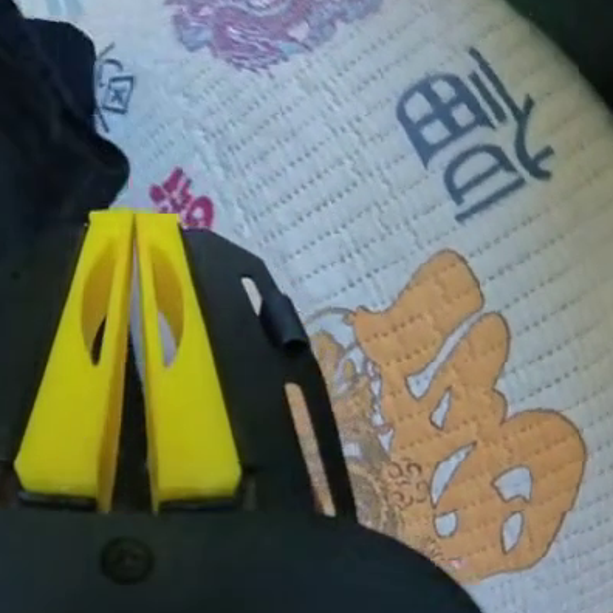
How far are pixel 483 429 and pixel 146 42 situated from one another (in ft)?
0.955

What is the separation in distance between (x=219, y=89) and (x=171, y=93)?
0.034 meters

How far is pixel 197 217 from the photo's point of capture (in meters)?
0.234

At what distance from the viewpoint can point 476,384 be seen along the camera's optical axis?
0.657ft

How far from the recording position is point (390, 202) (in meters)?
0.204

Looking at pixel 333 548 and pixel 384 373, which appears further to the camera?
pixel 384 373

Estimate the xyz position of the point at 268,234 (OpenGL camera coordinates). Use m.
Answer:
(-0.019, 0.036, -0.223)

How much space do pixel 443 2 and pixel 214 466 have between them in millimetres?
224

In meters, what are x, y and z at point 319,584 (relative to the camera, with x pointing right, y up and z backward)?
(0.004, -0.036, -0.054)

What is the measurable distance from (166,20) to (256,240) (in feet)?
0.513

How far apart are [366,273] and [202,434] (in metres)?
0.153

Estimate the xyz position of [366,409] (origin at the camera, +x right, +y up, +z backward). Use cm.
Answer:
(3.0, -4.9, -21.6)

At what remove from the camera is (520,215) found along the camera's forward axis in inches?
7.46

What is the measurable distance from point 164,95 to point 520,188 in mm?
203

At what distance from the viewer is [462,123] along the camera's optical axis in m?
0.192

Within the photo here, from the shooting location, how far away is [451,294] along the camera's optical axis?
0.201 m

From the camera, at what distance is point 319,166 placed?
0.696 feet

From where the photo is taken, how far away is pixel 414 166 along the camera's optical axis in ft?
0.655

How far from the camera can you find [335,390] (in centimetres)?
21.8

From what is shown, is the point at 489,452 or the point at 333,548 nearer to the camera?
the point at 333,548

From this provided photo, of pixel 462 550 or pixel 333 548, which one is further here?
pixel 462 550
